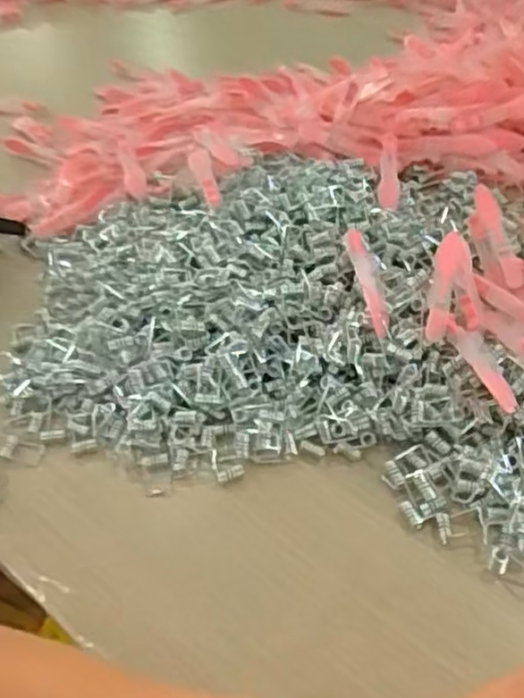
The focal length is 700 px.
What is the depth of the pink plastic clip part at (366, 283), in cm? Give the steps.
Endpoints: (350, 229), (386, 335)
True size ≈ 6.5 cm
Size in the image = sqrt((386 - 350)^2 + (335 - 229)^2) = 112 px
Distance from the camera = focal length * true size / size in the image = 700 * 6.5 / 112 = 40.6 cm
